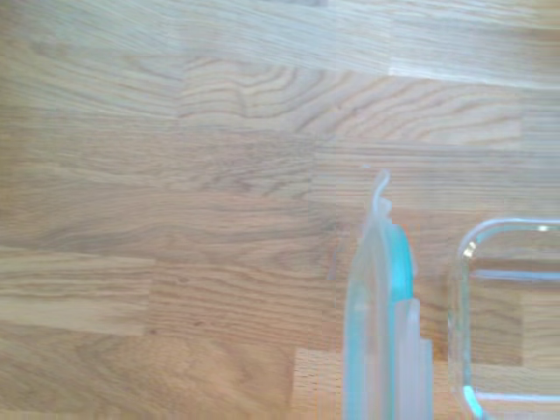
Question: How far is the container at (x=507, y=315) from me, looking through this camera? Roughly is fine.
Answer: Roughly 357 millimeters.

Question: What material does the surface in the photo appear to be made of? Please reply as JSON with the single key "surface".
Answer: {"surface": "wood"}

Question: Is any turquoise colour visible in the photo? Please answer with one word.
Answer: Yes

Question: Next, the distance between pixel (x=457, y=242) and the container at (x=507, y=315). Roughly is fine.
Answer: Roughly 58 millimeters.

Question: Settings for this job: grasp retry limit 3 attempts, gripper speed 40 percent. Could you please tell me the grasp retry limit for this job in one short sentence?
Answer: The grasp retry limit is 3 attempts.

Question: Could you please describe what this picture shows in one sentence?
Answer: A clear glass container is partly in view on a wooden surface, next to a blurry, translucent lid-like item with a turquoise part.

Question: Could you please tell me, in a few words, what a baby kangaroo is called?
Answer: A joey

